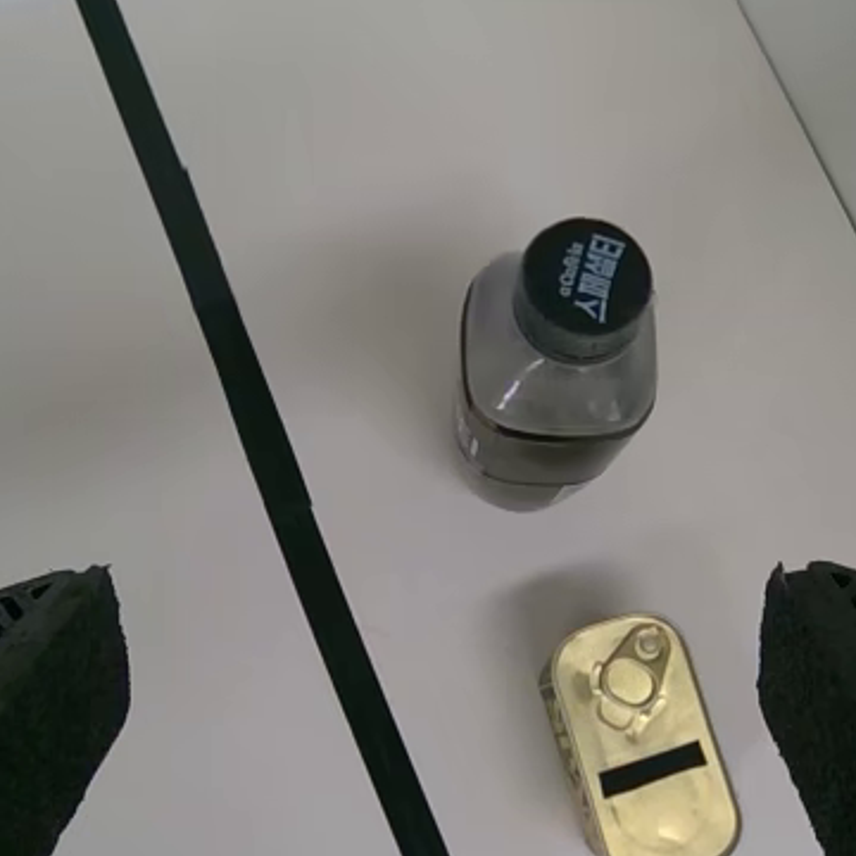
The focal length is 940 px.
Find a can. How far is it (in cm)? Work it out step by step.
Position in the image: (621, 697)
Opposite edges: (568, 773), (709, 728)
Size in the image = sqrt((709 - 568)^2 + (773 - 728)^2) = 148 px
Actual size: about 5.8 cm
Distance from the camera = focal length * actual size / size in the image = 940 * 5.8 / 148 = 36.8 cm
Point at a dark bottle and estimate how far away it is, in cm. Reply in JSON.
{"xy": [559, 341], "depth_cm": 27.2}
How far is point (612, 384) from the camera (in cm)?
29.9
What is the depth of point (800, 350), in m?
0.456
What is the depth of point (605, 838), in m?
0.352
